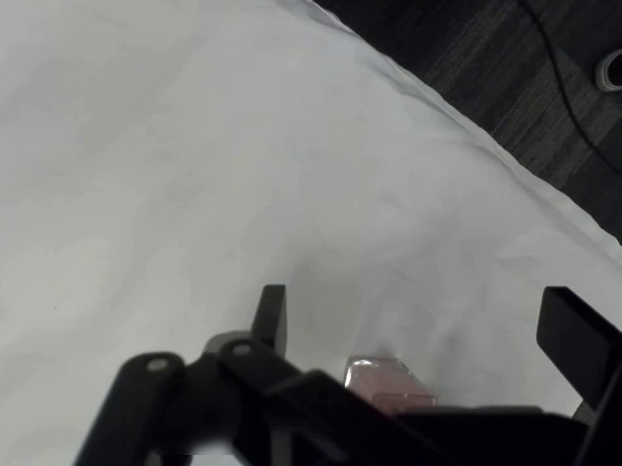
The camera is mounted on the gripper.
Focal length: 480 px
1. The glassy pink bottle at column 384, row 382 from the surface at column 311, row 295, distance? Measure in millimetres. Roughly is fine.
Approximately 49 mm
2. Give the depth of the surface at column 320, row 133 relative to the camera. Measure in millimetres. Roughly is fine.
Approximately 210 mm
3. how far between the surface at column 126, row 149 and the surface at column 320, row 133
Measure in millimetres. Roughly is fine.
Approximately 82 mm
